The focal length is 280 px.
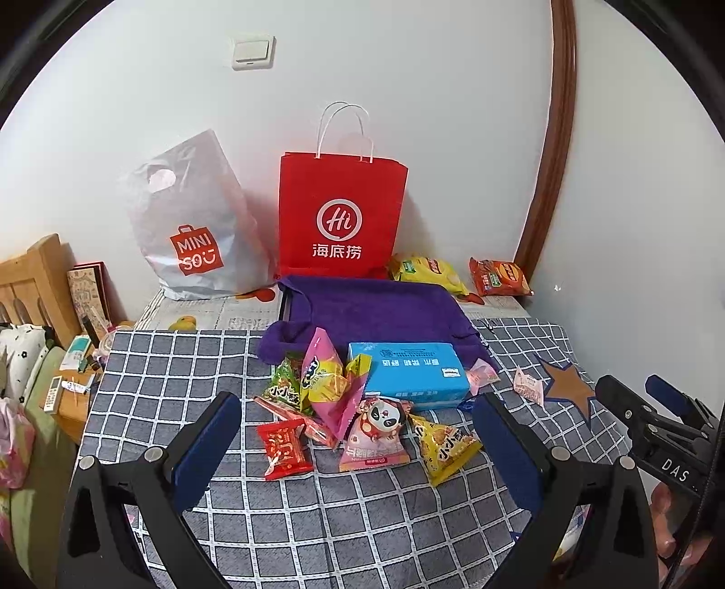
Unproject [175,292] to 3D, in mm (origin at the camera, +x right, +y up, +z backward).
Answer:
(-373, 46, -482)

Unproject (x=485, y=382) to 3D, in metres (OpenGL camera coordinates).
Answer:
(0.202, -0.105, -0.396)

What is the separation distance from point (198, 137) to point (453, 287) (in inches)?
23.46

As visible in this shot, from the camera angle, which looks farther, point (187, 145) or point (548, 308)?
point (548, 308)

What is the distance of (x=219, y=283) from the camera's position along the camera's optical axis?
19.30 inches

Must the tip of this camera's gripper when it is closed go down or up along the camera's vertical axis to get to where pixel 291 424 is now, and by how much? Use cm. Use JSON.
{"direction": "down", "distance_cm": 9.2}

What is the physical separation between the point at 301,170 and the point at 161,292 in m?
0.395

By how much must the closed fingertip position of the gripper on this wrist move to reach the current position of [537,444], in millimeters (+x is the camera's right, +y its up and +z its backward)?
(56, -5, 64)

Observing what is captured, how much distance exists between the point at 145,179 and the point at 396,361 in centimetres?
48.6

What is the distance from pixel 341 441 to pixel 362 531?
0.380ft

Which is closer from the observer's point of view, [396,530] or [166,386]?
[396,530]

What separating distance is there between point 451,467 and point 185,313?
1.661 feet

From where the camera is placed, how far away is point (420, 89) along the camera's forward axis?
464mm

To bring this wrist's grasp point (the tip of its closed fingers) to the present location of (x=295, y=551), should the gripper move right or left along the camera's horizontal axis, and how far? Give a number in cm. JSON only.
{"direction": "left", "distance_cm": 6.0}

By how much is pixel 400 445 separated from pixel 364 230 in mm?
385

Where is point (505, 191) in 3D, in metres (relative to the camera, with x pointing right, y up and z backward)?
(0.413, 0.342, -0.641)

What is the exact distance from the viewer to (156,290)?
24.80 inches

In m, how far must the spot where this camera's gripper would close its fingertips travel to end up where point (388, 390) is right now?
0.203

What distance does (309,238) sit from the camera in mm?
515

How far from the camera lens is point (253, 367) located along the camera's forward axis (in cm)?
38.4

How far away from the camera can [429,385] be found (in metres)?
0.332

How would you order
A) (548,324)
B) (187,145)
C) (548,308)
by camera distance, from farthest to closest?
(548,308) → (548,324) → (187,145)

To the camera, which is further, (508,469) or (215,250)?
(215,250)

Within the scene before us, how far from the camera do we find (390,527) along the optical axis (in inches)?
8.98

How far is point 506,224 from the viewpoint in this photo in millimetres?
699

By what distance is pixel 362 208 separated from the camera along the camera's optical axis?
489 millimetres

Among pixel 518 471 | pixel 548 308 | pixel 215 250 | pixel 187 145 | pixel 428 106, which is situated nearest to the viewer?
pixel 518 471
